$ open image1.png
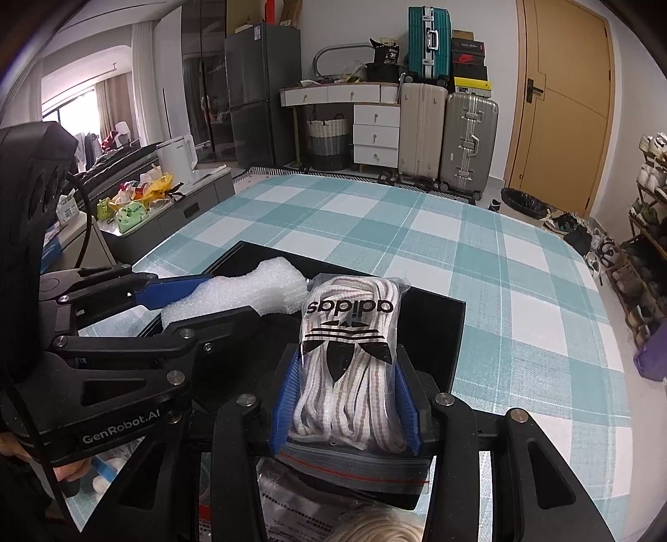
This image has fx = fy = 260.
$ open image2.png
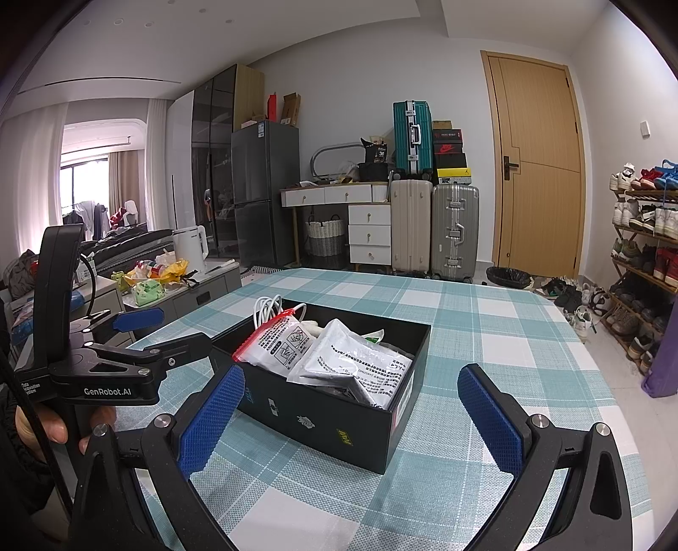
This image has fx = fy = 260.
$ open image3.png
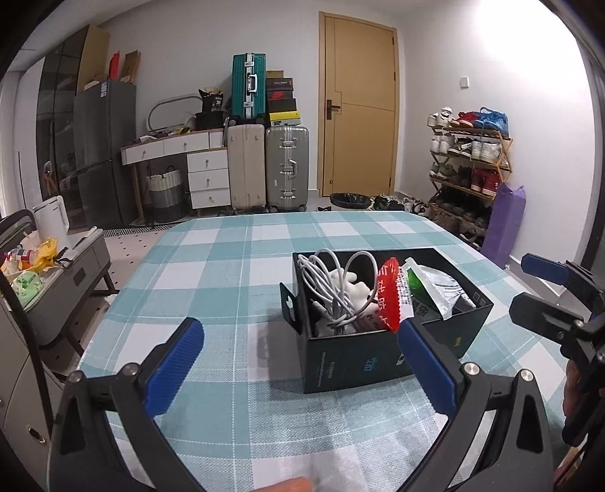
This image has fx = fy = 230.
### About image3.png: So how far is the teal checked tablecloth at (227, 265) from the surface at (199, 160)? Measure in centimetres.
164.5

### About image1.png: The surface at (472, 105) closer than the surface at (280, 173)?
Yep

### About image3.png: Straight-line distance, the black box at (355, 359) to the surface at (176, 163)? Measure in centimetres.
224.2

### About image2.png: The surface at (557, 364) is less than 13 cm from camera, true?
Nope

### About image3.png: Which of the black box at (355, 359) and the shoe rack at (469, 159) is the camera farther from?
shoe rack

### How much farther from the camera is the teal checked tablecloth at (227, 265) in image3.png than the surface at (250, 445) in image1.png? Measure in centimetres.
29.3

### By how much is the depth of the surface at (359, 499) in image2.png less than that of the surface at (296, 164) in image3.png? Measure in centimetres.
162.8

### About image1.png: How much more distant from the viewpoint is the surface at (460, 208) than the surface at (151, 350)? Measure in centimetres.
33.5

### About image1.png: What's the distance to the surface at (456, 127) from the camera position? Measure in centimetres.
128.7

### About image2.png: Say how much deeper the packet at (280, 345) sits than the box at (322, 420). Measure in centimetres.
2.4

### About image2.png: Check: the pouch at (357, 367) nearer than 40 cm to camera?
Yep

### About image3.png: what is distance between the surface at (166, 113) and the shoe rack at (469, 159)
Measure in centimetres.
251.5

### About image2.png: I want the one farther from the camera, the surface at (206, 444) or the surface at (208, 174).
surface at (208, 174)

